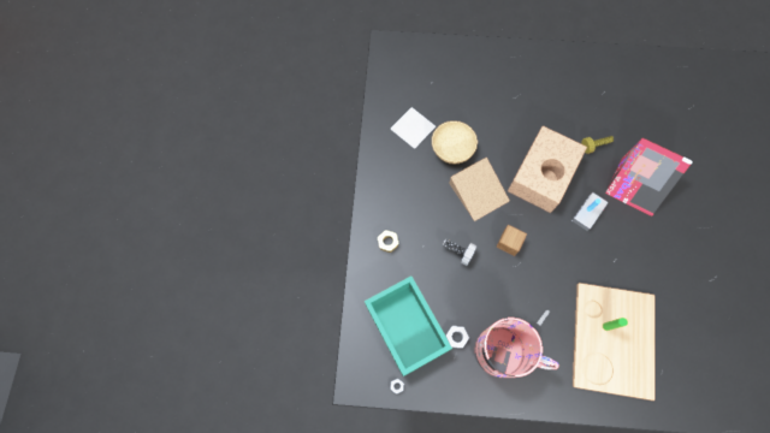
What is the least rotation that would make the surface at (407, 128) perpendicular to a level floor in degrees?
90°.

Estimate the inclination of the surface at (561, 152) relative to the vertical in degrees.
90°.

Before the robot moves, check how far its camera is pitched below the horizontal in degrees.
71°.

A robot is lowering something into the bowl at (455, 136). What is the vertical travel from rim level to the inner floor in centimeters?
3 cm.

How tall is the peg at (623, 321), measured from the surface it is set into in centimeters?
7 cm.

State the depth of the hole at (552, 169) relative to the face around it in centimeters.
5 cm.

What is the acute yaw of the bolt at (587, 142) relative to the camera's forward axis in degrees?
76°.

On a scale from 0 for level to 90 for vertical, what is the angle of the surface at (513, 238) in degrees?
1°.

